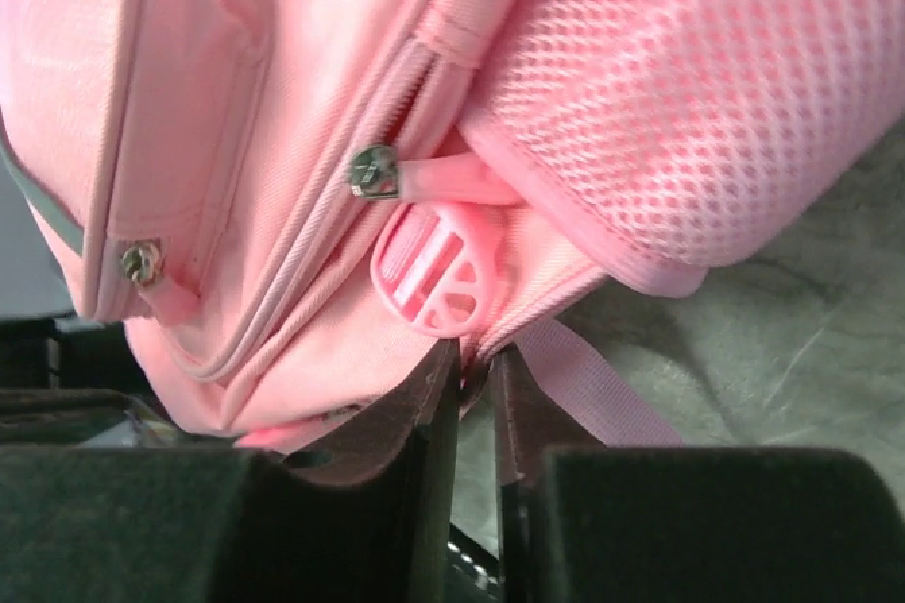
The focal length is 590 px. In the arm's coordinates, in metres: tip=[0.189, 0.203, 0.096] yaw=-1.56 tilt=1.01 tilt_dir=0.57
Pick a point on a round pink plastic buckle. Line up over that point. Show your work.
Round pink plastic buckle: at (434, 269)
Spot straight below the gripper: (635, 316)
Gap right in the image ~ 0.001 m
Gap up in the image ~ 0.021 m
Image right, in the arm's axes = (cos(yaw), sin(yaw)) = (cos(-1.56), sin(-1.56)) = (0.011, -1.000)
Image up, in the arm's axes = (-sin(yaw), cos(yaw)) = (1.000, 0.011)
Move = gap right * image right + gap up * image up = 0.001 * (0.011, -1.000) + 0.021 * (1.000, 0.011) = (0.021, -0.001) m
Goal = tip + move = (0.189, 0.203) + (0.021, -0.001) = (0.210, 0.202) m
Distance to move = sqrt(0.021**2 + (-0.001)**2) = 0.021 m
Already lined up (within 0.02 m)? 0.021 >= 0.02, so no
